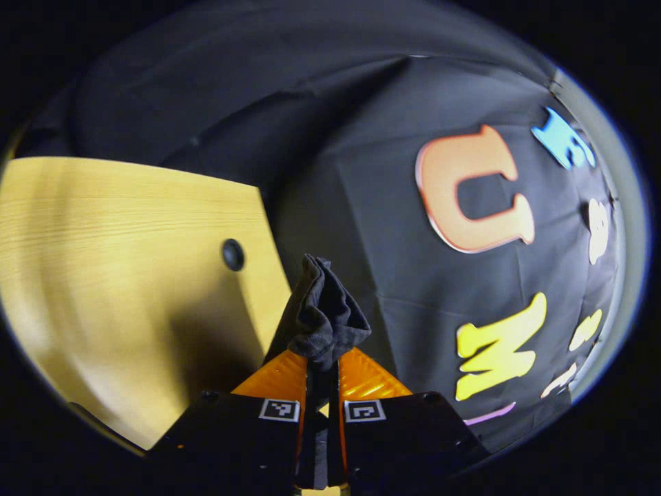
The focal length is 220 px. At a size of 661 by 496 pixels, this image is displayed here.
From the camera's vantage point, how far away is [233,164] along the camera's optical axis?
1.582 ft

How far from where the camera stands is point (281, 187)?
461 millimetres

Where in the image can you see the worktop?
(115, 276)

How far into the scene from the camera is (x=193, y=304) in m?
0.213

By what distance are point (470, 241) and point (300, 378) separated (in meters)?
0.441

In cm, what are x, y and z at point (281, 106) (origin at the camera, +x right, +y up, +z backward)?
(-11.3, 37.9, -40.9)

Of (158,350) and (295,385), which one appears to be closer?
(295,385)

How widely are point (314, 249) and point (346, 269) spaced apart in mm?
80

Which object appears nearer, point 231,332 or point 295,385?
point 295,385

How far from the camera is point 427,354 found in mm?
415

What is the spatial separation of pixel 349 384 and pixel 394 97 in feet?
1.770

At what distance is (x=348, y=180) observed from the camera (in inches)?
16.25

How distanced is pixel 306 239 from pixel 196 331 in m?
0.296

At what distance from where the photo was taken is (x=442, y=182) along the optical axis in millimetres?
391

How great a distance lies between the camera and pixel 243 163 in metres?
0.477

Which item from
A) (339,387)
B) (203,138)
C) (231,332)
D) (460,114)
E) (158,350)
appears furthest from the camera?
(203,138)

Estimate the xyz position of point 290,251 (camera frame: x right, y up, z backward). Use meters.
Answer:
(-0.084, -0.007, -0.461)

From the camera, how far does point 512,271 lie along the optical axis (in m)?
0.375

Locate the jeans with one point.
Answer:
(322, 317)
